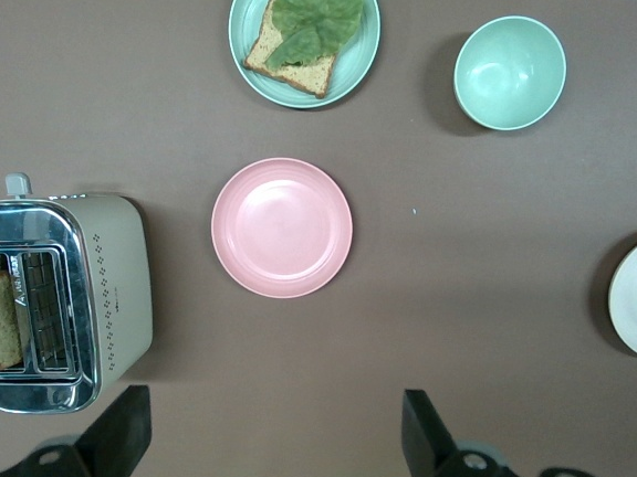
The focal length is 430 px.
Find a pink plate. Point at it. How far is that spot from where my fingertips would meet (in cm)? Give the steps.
Where the fingertips would meet: pixel (277, 412), depth ≈ 16.4 cm
Pink plate: pixel (282, 221), depth ≈ 62.0 cm
Ahead = object depth - fingertip depth = 62.0 - 16.4 = 45.6 cm
Right of the fingertips ≈ -2.1 cm
Down from the fingertips ≈ -10.5 cm
Straight-line distance = √(ahead² + right² + down²) = √(45.6² + (-2.1)² + (-10.5)²) = 46.8 cm
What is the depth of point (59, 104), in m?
0.611
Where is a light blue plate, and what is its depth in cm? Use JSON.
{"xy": [368, 42], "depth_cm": 56.3}
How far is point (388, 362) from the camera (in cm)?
64.8
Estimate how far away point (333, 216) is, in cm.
61.0
